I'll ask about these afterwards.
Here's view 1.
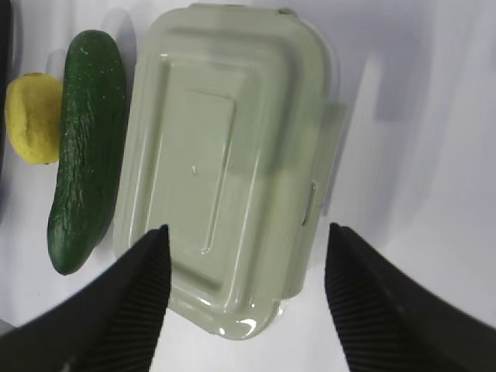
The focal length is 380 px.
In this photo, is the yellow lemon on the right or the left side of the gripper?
left

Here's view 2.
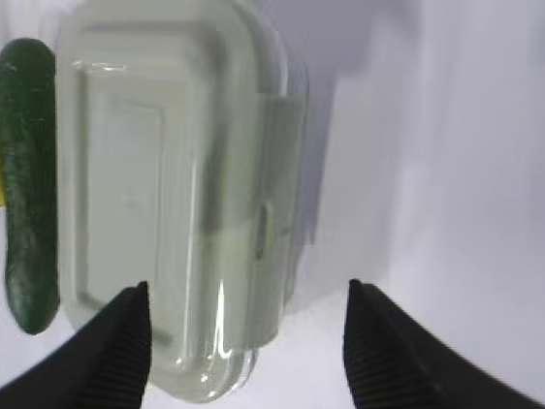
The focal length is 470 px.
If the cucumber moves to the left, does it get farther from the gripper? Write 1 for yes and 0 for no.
1

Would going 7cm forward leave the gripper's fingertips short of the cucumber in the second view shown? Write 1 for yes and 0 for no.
1

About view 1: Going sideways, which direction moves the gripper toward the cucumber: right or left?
left

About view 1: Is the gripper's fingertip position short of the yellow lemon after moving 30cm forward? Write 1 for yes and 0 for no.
0

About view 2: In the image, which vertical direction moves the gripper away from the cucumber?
down

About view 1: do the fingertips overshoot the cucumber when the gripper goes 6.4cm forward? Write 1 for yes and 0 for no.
0

